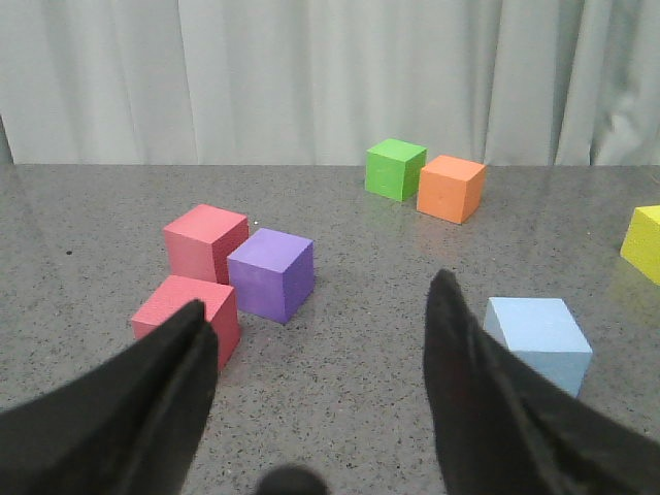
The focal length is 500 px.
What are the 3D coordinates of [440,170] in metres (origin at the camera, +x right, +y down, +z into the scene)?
(0.136, -0.067, 0.626)

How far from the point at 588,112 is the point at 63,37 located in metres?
0.747

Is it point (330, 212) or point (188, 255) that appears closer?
point (188, 255)

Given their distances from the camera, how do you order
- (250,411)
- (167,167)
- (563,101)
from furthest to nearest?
(167,167) > (563,101) > (250,411)

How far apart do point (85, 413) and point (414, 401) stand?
361mm

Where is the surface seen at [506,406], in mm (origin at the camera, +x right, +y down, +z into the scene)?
(27, 28, 79)

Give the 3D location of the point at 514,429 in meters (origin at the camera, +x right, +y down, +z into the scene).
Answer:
(0.028, 0.031, 0.077)

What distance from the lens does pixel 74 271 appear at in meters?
0.551

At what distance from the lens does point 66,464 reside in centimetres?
6.1

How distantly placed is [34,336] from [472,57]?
0.621 meters

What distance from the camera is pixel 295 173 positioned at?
76.3 centimetres

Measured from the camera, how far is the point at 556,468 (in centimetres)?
6.9

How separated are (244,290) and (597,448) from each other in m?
0.424

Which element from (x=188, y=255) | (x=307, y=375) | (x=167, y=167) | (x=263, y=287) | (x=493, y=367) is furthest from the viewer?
(x=167, y=167)

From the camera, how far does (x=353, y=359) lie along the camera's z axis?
43.5 centimetres

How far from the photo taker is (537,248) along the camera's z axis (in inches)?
23.01

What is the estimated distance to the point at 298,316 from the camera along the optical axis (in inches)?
19.04

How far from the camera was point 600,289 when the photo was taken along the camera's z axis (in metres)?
0.518

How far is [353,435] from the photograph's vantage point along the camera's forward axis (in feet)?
1.219

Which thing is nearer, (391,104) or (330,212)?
(330,212)

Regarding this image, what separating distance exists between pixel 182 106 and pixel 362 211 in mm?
315

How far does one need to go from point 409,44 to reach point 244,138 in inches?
10.83

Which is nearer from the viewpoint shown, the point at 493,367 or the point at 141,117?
the point at 493,367
